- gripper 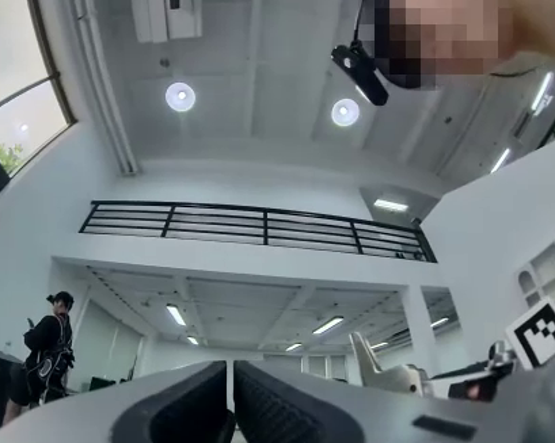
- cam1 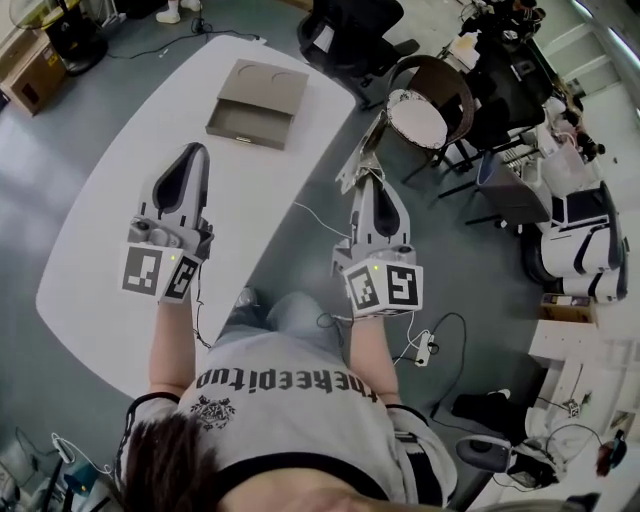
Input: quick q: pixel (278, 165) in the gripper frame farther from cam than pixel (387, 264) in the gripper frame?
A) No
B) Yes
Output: B
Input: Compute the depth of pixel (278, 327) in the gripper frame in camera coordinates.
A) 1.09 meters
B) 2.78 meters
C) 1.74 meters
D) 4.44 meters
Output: D
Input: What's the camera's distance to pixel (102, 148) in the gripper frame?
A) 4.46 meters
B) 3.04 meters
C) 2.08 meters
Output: B
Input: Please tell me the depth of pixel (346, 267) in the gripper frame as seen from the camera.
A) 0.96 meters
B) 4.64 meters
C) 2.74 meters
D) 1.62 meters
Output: C
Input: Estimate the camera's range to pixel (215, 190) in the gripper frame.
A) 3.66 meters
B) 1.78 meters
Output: A
